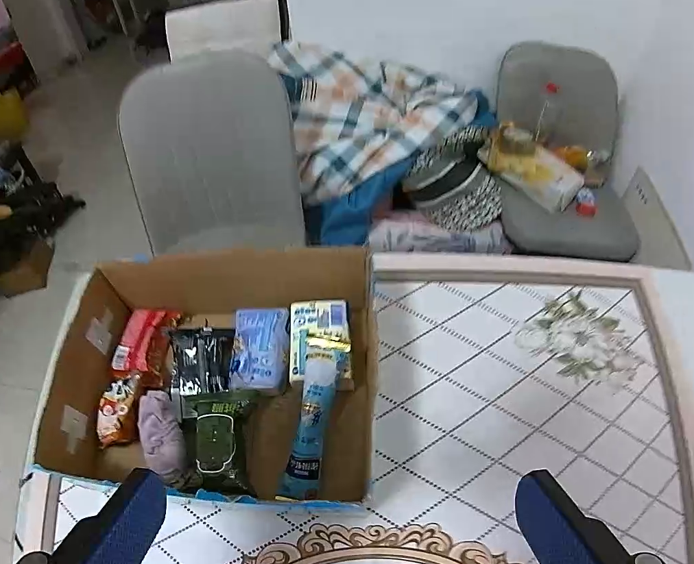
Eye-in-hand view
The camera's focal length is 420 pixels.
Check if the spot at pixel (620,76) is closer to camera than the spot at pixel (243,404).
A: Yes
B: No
B: No
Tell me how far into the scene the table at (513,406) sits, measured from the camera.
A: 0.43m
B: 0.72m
A: 0.43m
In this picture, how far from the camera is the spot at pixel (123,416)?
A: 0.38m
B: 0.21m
A: 0.38m
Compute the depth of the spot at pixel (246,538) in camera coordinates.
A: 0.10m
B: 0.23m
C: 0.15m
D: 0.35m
D: 0.35m
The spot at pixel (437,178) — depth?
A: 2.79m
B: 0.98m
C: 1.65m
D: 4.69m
B: 0.98m
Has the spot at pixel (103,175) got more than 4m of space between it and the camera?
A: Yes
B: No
B: No
